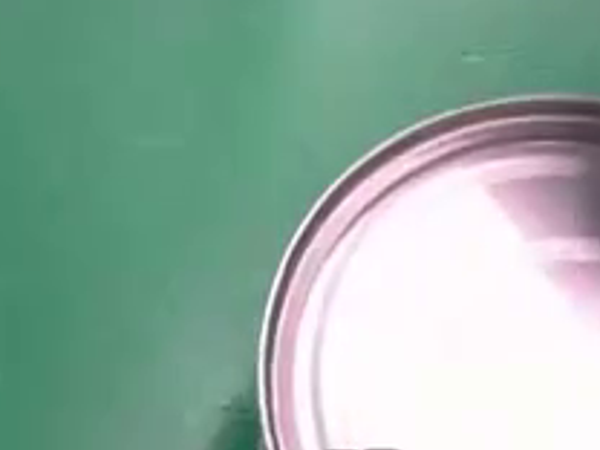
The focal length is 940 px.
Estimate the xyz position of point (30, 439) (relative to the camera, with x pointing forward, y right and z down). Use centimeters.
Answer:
(11.8, -3.5, 2.8)

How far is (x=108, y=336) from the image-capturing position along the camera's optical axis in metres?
0.13

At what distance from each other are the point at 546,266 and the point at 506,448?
2.7cm

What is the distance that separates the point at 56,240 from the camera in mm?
133

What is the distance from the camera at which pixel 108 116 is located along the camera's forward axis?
14.6 centimetres

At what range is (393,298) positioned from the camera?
0.12 m

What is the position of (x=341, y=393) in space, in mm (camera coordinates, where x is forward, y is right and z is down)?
(114, 5, 21)

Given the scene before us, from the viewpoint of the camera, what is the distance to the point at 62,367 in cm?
12.4

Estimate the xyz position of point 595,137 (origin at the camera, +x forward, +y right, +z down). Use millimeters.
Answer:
(133, 41, -12)

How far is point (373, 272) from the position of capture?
0.404 ft

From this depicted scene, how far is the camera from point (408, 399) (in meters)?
0.12

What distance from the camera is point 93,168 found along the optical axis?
0.461ft

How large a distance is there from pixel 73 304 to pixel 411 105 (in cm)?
6.5

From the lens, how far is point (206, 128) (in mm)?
148

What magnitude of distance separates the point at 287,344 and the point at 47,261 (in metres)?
0.04

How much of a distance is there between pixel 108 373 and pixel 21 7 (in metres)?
0.07
